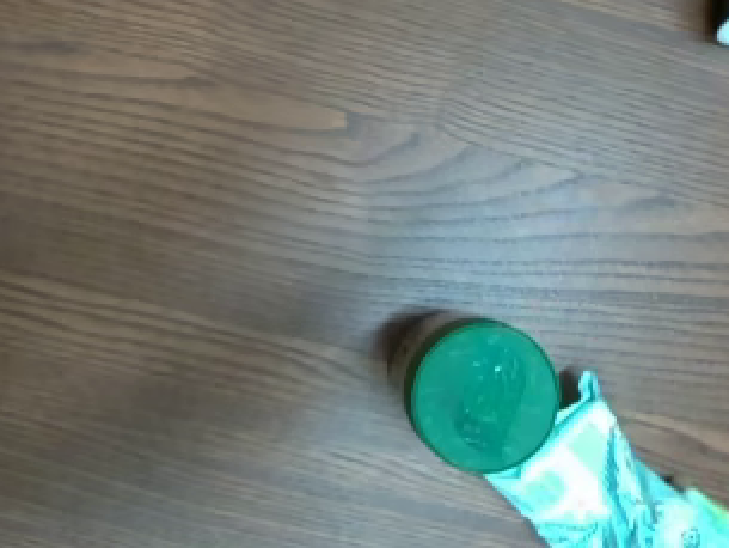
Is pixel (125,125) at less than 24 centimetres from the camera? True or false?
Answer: false
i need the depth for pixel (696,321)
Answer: 42.8 centimetres
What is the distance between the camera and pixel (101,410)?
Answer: 40.6 centimetres
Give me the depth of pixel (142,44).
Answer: 40.8 centimetres
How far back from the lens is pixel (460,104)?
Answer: 41.9 centimetres
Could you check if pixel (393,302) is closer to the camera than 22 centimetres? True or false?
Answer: false
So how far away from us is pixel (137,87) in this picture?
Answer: 40.8 centimetres
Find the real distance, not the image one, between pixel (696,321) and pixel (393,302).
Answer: 16.9 centimetres
